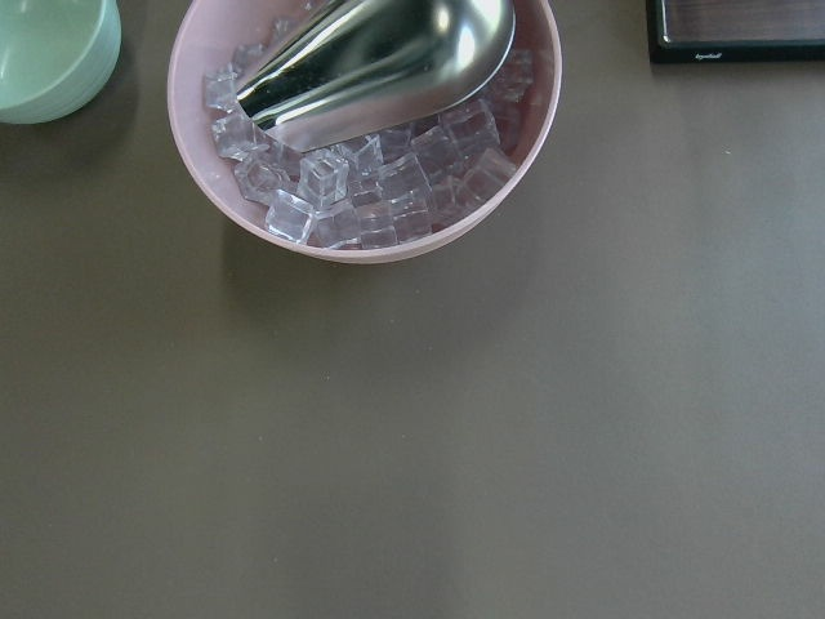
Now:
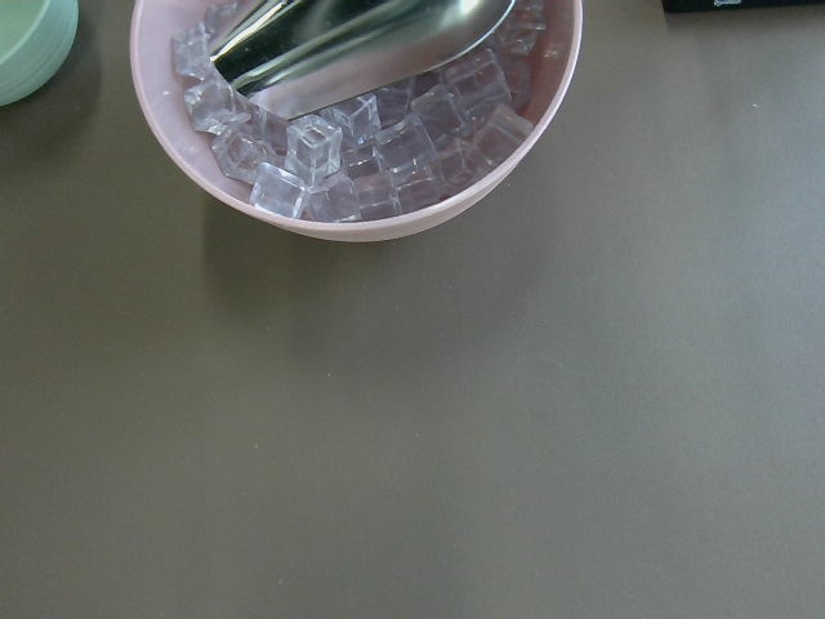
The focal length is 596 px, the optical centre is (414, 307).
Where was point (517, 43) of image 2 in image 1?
[509, 92]
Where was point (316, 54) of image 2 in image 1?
[330, 97]
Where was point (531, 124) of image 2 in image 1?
[515, 166]
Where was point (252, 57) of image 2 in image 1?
[271, 98]
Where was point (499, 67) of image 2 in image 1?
[490, 114]
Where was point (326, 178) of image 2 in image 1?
[333, 204]
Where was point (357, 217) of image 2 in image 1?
[359, 240]
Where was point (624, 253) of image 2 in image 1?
[599, 282]
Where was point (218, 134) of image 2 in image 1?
[240, 160]
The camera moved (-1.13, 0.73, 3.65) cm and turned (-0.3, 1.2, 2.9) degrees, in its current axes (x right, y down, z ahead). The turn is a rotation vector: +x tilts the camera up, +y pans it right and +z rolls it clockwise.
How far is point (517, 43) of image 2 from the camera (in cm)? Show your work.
Match in image 1: (509, 92)
Lens distortion: small
Corrected for the turn = (509, 92) rotated by (0.3, -1.2, -2.9) degrees = (485, 85)
Disparity in y = 85 - 43 = 42 px
Pixels from centre = 85 - 307 = -222 px
Depth = (focal length · move down - pixels from centre · move ahead) / disparity = (596 · 0.73 - (-222) · 3.65) / 42 = (435.08 - (-810.3)) / 42 = 1245.38 / 42 = 29.7 cm
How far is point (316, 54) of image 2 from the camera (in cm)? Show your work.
Match in image 1: (330, 97)
Lens distortion: small
Corrected for the turn = (330, 97) rotated by (0.3, -1.2, -2.9) degrees = (306, 98)
Disparity in y = 98 - 54 = 44 px
Pixels from centre = 98 - 307 = -209 px
Depth = (focal length · move down - pixels from centre · move ahead) / disparity = (596 · 0.73 - (-209) · 3.65) / 44 = (435.08 - (-762.85)) / 44 = 1197.93 / 44 = 27.2 cm
